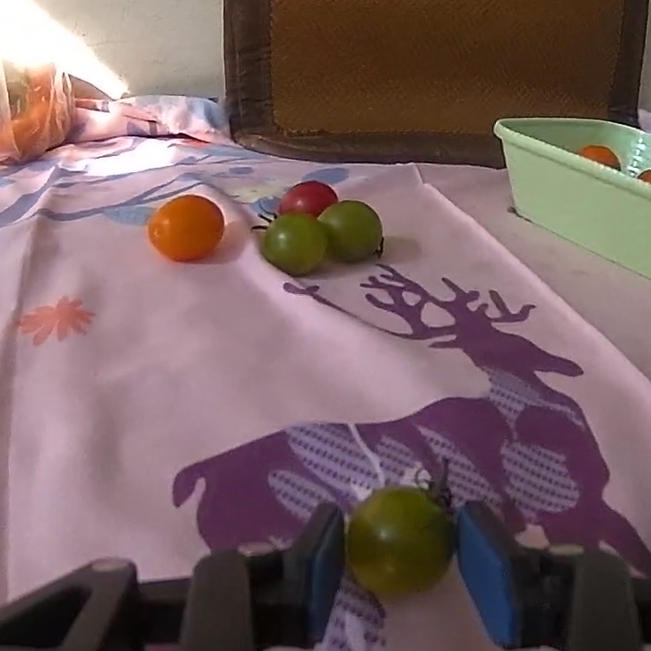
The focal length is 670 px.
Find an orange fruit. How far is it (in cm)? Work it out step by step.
Location: (186, 227)
Edges: (159, 252), (216, 204)
Apparent size = √((216 − 159)² + (252 − 204)²) = 75 px
Real size ≈ 3.3 cm
Depth = focal length × real size ÷ apparent size = 670 × 3.3 ÷ 75 = 29.5 cm
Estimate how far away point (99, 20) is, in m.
0.431
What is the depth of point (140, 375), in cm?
21.4
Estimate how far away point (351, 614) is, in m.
0.157
